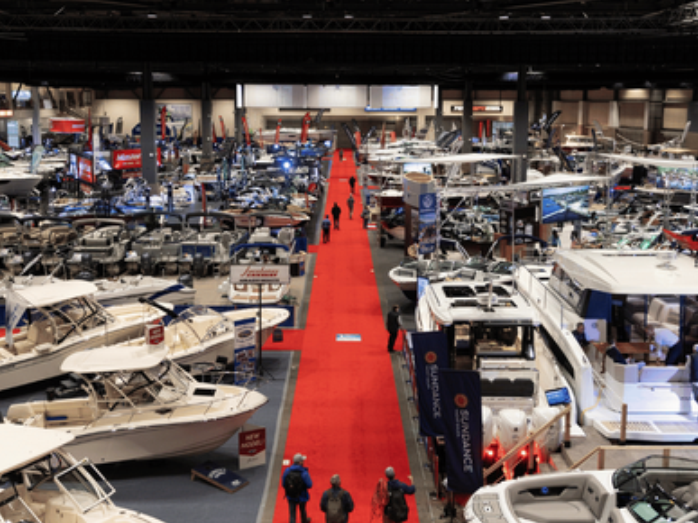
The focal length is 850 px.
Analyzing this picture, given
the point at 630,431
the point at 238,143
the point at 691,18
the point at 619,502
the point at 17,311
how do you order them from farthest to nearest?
1. the point at 238,143
2. the point at 691,18
3. the point at 17,311
4. the point at 630,431
5. the point at 619,502

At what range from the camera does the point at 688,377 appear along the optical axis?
11.5 metres

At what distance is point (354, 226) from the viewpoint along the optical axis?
34162mm

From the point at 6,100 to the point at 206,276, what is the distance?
47.6m

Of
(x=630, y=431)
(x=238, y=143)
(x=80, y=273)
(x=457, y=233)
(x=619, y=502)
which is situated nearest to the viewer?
(x=619, y=502)

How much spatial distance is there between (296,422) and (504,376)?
3403mm

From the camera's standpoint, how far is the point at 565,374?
12.5 m

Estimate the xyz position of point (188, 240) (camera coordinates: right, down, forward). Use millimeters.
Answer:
(-4649, -601, 24546)

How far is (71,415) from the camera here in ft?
37.8

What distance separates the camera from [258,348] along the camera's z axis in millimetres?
15735

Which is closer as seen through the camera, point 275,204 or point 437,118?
point 275,204

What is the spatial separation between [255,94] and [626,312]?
47877 mm

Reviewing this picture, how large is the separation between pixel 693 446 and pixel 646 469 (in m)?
2.21

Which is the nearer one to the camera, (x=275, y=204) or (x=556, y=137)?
(x=275, y=204)

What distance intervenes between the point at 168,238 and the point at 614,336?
15247mm

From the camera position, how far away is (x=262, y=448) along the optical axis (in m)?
11.5

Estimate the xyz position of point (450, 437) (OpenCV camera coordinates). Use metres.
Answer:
(1.21, 2.11, 10.18)

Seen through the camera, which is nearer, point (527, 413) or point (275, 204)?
point (527, 413)

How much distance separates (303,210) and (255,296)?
42.9 ft

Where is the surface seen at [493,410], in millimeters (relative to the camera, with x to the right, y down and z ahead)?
(1894, 1952, 11143)

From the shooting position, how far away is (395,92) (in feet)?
198

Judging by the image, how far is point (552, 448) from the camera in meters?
10.9

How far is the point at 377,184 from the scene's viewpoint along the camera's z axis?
121ft
